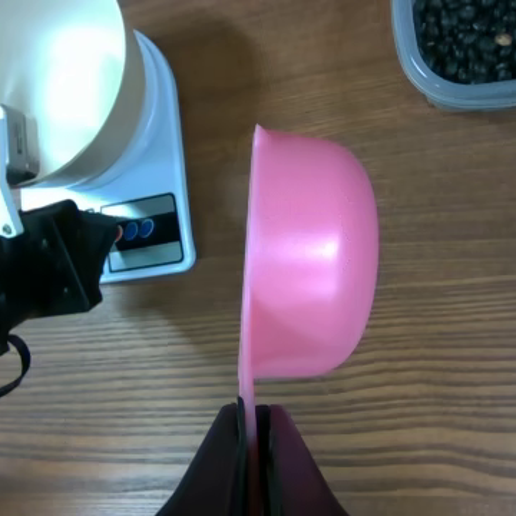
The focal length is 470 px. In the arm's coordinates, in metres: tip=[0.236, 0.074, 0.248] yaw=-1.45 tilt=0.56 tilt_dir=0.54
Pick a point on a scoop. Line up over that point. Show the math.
Scoop: at (311, 212)
Spot straight below the gripper: (343, 329)
Gap right in the image ≈ 0.013 m, ignoring height (the point only appears left of the landing spot because of the viewpoint)
Gap up in the image ≈ 0.042 m
Image right, in the arm's axes = (cos(yaw), sin(yaw)) = (cos(-1.45), sin(-1.45)) = (0.121, -0.993)
Image up, in the arm's axes = (-sin(yaw), cos(yaw)) = (0.993, 0.121)
Move = gap right · image right + gap up · image up = 0.013 · (0.121, -0.993) + 0.042 · (0.993, 0.121) = (0.043, -0.008) m
Target = tip + move = (0.236, 0.074) + (0.043, -0.008) = (0.279, 0.066) m
Length of the move = √(0.043² + (-0.008)²) = 0.044 m
Lined up before the move (within 0.02 m)? 0.044 ≥ 0.02, so no
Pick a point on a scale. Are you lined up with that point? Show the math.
Scale: at (134, 191)
Spot straight below the gripper: (343, 329)
Gap right in the image ≈ -0.163 m
Gap up in the image ≈ 0.108 m
Image right, in the arm's axes = (cos(yaw), sin(yaw)) = (cos(-1.45), sin(-1.45)) = (0.121, -0.993)
Image up, in the arm's axes = (-sin(yaw), cos(yaw)) = (0.993, 0.121)
Move = gap right · image right + gap up · image up = -0.163 · (0.121, -0.993) + 0.108 · (0.993, 0.121) = (0.088, 0.175) m
Target = tip + move = (0.236, 0.074) + (0.088, 0.175) = (0.324, 0.249) m
Length of the move = √(0.088² + 0.175²) = 0.196 m
Lined up (within 0.02 m)? 0.196 ≥ 0.02, so no
